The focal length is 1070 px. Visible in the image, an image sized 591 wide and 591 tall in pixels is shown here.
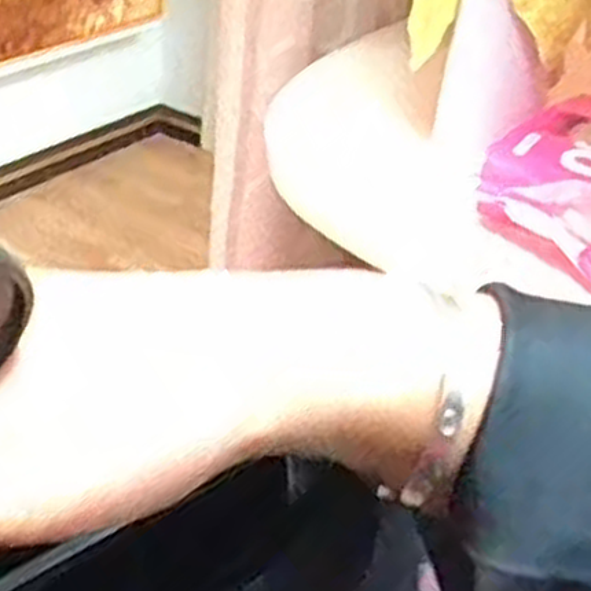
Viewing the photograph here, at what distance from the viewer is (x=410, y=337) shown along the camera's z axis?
254 mm

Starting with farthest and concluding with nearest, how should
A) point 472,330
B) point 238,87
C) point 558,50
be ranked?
point 238,87
point 558,50
point 472,330

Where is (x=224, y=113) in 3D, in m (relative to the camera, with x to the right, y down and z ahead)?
(-0.066, -0.170, 0.989)

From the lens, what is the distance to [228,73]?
37.89 inches

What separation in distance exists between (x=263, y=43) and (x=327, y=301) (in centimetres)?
69.3

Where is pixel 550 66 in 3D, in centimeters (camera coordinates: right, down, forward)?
(16.9, -15.2, 70.2)

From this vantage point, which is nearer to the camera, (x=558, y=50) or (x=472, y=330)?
(x=472, y=330)

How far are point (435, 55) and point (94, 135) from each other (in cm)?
210.7

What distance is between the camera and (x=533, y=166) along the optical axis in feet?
2.098

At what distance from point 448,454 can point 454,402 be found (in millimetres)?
12

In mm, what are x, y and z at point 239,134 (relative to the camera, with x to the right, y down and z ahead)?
(-51, -148, 974)

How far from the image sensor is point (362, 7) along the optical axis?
94.7 centimetres

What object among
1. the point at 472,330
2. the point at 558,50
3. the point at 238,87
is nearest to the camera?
the point at 472,330

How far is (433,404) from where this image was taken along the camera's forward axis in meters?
0.244

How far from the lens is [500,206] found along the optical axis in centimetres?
63.7

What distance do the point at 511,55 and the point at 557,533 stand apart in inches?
18.71

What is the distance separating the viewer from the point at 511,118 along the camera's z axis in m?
0.687

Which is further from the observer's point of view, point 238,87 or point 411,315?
point 238,87

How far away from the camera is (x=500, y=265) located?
665 mm

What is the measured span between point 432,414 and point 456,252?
461mm

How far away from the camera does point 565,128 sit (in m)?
0.677

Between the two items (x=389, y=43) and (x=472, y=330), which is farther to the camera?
(x=389, y=43)

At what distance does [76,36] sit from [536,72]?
7.048ft
